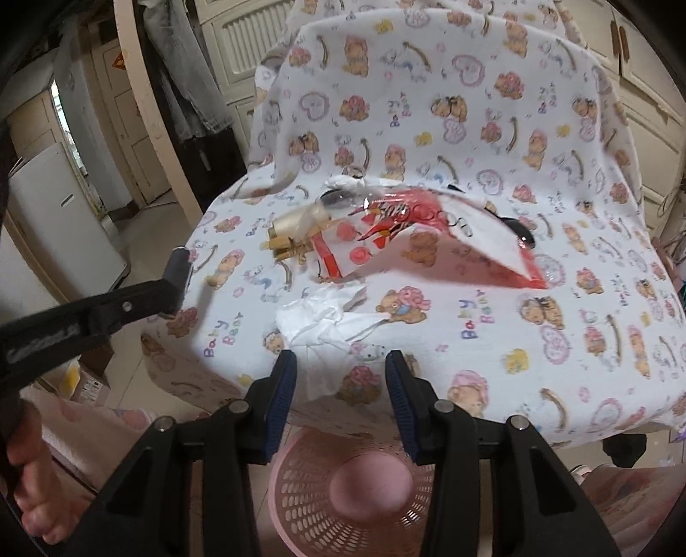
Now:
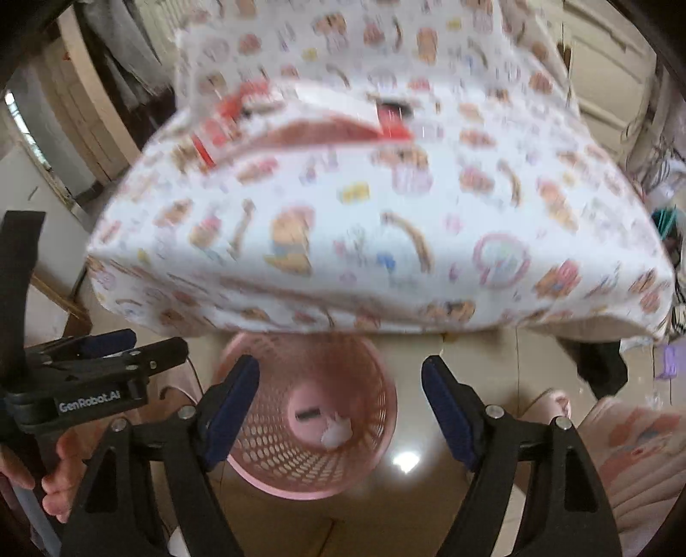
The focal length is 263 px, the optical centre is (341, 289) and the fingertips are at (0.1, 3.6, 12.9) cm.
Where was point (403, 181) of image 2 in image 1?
[550, 345]
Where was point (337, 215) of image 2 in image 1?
[505, 389]
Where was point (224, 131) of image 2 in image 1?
[368, 247]
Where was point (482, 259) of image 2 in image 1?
[596, 419]
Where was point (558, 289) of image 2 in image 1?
[629, 425]
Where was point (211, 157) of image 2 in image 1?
[341, 271]
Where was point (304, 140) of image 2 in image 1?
[442, 265]
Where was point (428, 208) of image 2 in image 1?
[568, 376]
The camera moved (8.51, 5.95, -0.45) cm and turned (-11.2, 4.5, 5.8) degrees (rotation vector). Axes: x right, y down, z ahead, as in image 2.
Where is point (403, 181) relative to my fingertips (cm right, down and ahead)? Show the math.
In image 1: (550, 345)
Lens distortion: too large to triangulate
Depth by eye: about 14.0 cm
Right of the camera: about 3.6 cm
Down from the camera: about -6.3 cm
Offset = (right, down, depth) - fingertips = (3.6, -6.3, 14.0) - (0.1, 3.6, 12.9) = (3.5, -9.9, 1.1) cm
Would the fingertips close on that exact spot? no
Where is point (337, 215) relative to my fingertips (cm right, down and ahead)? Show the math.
In image 1: (505, 389)
Lens distortion: too large to triangulate
Depth by eye: about 13.2 cm
Right of the camera = (x - centre x) * depth / focal length = (337 - 341) * 13.2 / 263 = -0.2 cm
Down from the camera = (y - centre y) * depth / focal length = (215 - 289) * 13.2 / 263 = -3.7 cm
Offset = (right, down, depth) - fingertips = (-0.2, -3.7, 13.2) - (0.1, 3.6, 12.9) = (-0.3, -7.3, 0.3) cm
Would the fingertips close on that exact spot? no
